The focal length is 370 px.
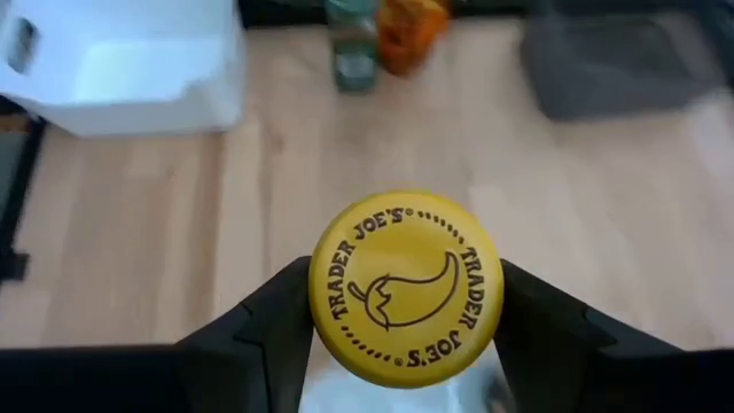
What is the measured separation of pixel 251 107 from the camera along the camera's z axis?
384 millimetres

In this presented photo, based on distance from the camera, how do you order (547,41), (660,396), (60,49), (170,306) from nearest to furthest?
(660,396), (170,306), (547,41), (60,49)

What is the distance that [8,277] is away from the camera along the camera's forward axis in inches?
12.50

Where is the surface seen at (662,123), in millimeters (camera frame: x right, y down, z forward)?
(298, -88, 375)

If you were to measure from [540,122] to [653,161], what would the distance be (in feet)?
0.368

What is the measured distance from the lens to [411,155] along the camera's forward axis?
36.2cm

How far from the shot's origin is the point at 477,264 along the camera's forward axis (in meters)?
0.086

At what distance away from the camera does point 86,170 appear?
0.359m

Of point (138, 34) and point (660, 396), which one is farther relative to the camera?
point (138, 34)

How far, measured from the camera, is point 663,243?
33.0 centimetres

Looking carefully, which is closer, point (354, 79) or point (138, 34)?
point (354, 79)

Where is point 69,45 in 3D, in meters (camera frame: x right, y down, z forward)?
(-0.306, -0.167, 0.375)

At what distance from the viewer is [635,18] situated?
406 mm

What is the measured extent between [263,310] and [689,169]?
1.443 ft

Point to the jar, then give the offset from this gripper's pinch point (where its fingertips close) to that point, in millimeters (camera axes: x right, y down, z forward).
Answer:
(406, 287), offset (-2, -1, -24)

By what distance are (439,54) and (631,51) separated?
0.667 ft

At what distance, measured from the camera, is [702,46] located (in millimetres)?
385

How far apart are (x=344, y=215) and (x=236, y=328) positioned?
0.120 feet
